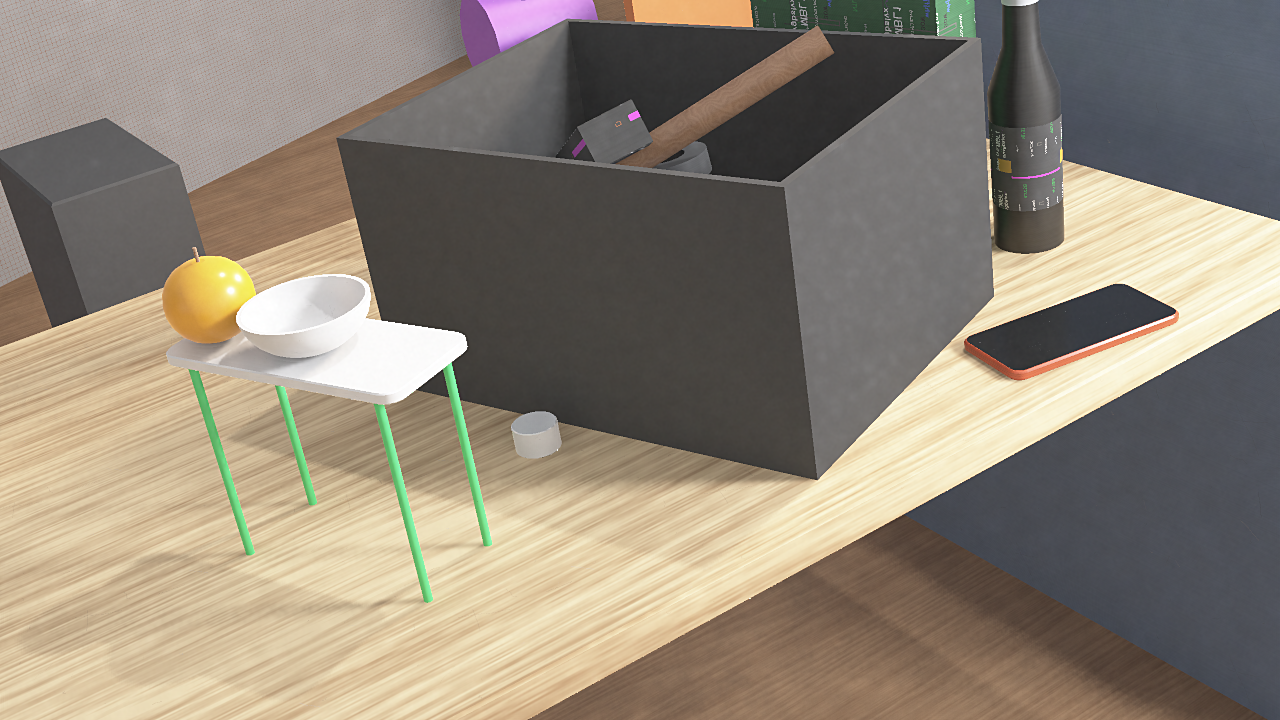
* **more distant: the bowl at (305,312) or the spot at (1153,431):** The spot at (1153,431).
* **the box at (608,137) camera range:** 1.23 m.
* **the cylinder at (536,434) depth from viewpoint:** 1.19 m.
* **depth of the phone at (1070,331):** 1.24 m.
